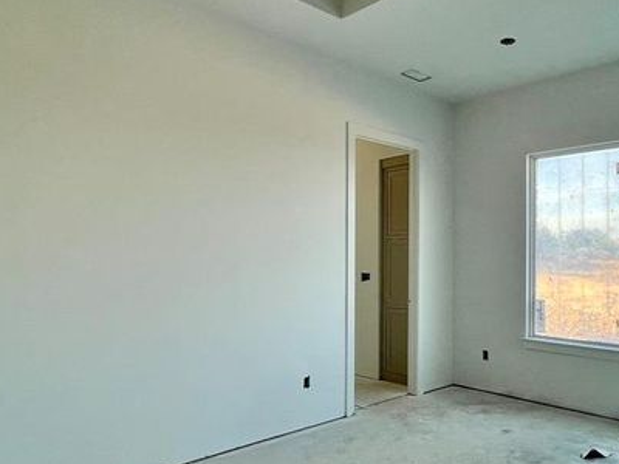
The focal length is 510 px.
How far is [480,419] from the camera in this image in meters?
3.80

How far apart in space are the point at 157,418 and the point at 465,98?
3.85 m

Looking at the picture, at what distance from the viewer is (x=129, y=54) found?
337 centimetres

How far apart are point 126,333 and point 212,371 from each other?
1.99 feet

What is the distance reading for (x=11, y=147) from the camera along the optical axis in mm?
3027

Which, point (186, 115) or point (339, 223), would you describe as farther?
point (339, 223)

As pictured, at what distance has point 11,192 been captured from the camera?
3.02 m

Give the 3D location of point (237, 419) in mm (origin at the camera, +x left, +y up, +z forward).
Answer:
(444, -1300, 3647)

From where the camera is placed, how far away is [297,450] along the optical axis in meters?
3.49

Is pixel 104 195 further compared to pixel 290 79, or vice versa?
pixel 290 79

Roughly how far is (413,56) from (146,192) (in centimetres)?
222

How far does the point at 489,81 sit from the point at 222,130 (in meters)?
2.43

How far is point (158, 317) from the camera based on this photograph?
3402mm

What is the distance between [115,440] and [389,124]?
3143mm

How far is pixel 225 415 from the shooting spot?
3.60 meters

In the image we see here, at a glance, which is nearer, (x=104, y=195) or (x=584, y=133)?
(x=104, y=195)

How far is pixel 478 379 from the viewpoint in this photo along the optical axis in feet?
15.5

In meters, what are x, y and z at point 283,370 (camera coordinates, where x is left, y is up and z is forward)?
(0.14, -1.04, 3.87)

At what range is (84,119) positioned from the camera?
10.6 ft

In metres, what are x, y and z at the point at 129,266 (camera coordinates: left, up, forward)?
(1.00, -0.22, 3.32)

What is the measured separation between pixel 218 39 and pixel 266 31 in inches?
15.1
